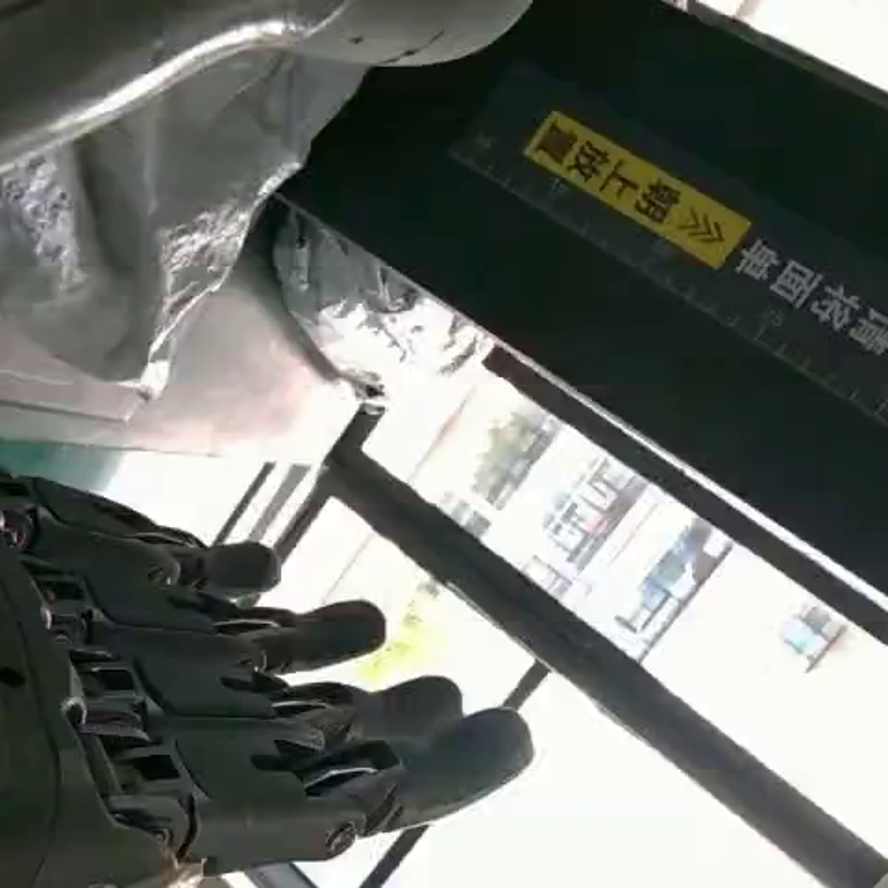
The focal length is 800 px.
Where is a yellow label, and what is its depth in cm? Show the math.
Pixel: (570, 148)
Endpoints: (539, 132), (735, 246)
Apparent span = sqrt((735 - 539)^2 + (246 - 132)^2) = 227 px
Real span ≈ 9.1 cm
Distance from the camera = focal length * real span / apparent span = 800 * 9.1 / 227 = 32.1 cm
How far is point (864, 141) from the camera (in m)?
0.292
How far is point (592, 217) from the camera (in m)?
0.321
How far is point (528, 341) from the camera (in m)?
0.325
